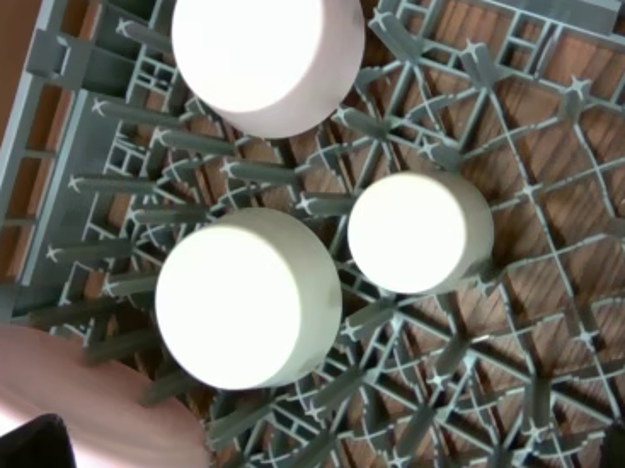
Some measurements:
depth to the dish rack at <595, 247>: 325 mm.
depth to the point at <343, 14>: 318 mm.
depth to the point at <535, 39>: 333 mm.
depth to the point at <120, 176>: 422 mm.
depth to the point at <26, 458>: 83 mm.
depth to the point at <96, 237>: 468 mm.
